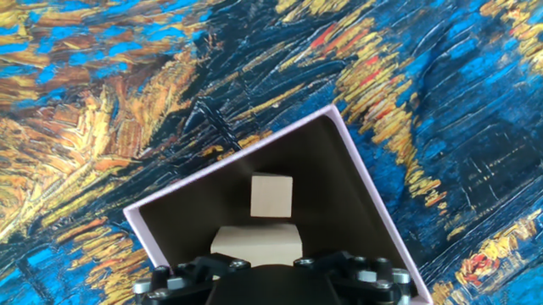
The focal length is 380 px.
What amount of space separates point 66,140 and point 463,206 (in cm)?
32.4

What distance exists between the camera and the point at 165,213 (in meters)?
0.292

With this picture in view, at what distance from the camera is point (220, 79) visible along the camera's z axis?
0.304 m

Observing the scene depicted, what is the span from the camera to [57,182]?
11.99 inches

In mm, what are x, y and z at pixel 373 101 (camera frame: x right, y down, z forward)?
(79, -45, 307)

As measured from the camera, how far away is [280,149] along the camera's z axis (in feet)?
0.986

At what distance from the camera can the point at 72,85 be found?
29.9cm

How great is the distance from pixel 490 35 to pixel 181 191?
277 millimetres

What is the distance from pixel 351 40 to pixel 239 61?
9.0 cm

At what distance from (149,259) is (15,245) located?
0.107 meters

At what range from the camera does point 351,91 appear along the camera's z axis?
0.307 meters

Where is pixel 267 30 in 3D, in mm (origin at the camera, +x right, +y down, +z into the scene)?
(-6, -100, 303)

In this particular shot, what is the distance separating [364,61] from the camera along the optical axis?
0.999ft

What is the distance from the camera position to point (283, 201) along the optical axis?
0.924 feet

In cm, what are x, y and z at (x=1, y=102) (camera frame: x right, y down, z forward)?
(-21.1, -4.2, 29.5)

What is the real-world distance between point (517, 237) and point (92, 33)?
382mm

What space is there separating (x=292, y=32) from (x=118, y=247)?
0.723ft

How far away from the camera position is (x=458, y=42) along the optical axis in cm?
30.9
